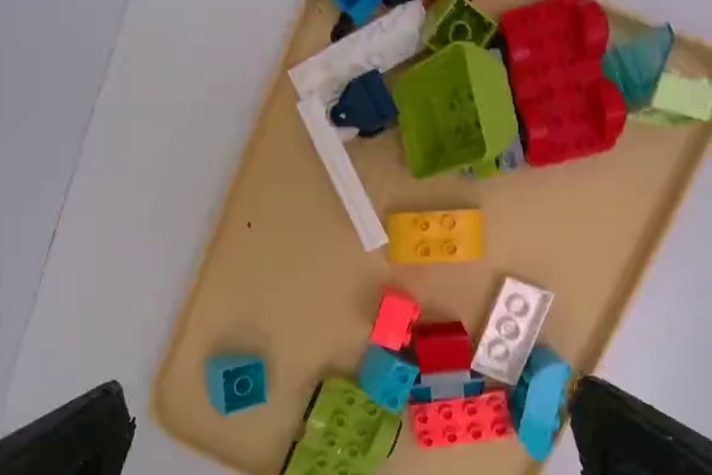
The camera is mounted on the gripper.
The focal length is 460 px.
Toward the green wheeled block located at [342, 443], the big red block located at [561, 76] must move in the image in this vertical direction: down.
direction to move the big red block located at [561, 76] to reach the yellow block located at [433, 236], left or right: left
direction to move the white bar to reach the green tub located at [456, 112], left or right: right
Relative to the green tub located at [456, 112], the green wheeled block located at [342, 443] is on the left in the image.
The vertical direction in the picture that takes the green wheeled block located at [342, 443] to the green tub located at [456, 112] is up.
